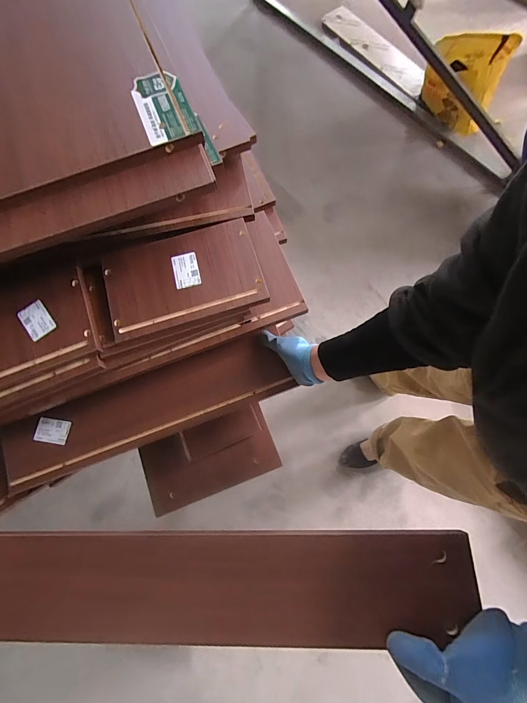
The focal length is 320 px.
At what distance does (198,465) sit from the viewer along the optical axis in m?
0.717

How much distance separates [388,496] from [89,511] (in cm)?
112.1

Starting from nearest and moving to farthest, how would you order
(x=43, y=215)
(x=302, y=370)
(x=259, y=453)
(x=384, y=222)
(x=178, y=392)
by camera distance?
(x=43, y=215), (x=302, y=370), (x=178, y=392), (x=259, y=453), (x=384, y=222)

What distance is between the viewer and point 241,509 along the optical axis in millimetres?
1181

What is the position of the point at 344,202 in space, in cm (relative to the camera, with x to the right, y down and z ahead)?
(39.6, -73.3, 156.9)

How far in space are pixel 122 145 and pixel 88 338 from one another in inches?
11.00

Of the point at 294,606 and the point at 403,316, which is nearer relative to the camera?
the point at 294,606

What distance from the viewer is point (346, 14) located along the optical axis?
1.931 meters

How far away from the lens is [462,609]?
31.0 centimetres

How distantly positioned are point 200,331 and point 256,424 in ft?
0.897

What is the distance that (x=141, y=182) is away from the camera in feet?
1.422

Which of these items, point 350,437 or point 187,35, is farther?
point 350,437

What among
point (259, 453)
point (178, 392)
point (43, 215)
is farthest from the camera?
point (259, 453)

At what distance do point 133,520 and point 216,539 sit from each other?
42.75 inches

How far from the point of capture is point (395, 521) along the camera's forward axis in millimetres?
1165

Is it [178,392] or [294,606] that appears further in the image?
[178,392]

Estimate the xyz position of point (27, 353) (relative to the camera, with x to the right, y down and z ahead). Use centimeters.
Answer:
(-36.6, 0.3, 49.6)

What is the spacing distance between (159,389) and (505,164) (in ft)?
6.428

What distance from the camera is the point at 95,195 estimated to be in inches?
16.90

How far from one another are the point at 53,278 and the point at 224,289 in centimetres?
29.1

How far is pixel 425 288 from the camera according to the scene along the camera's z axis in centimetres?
35.1

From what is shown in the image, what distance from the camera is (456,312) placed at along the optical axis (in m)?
0.306

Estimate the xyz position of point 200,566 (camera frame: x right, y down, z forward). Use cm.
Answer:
(-6.7, 22.8, 33.8)
